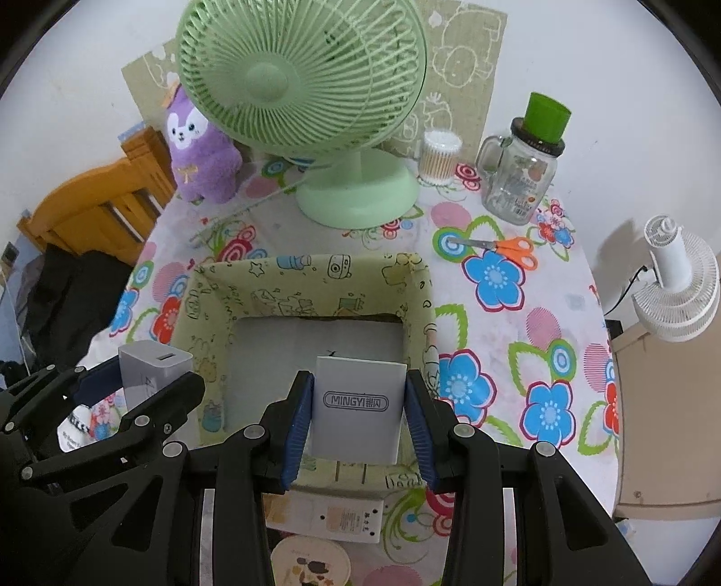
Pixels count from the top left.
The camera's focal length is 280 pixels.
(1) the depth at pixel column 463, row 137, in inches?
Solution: ~14.4 in
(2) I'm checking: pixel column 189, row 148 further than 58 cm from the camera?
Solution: No
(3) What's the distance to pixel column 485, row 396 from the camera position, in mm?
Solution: ~245 mm
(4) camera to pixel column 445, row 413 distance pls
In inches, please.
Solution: ~3.4 in
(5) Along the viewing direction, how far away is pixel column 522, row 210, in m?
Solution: ~0.306 m
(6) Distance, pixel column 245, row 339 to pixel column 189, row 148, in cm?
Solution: ~29.5 cm
